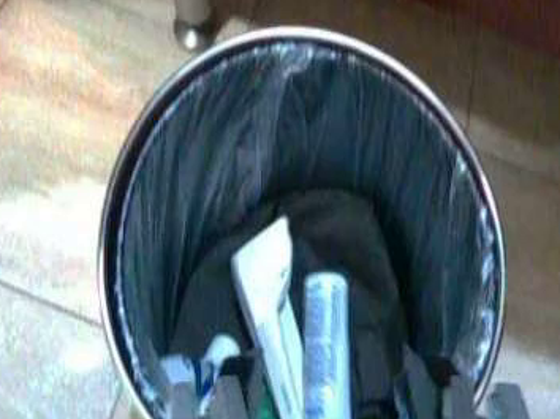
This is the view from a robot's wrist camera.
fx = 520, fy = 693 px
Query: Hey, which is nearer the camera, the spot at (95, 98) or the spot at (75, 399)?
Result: the spot at (75, 399)
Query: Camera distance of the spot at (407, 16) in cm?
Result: approx. 71.3 centimetres
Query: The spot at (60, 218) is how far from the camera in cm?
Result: approx. 58.3 centimetres
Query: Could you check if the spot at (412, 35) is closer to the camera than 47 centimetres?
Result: no
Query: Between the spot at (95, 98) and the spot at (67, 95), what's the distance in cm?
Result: approx. 3.4 centimetres
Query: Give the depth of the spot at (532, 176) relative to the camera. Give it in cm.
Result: approx. 63.7 centimetres
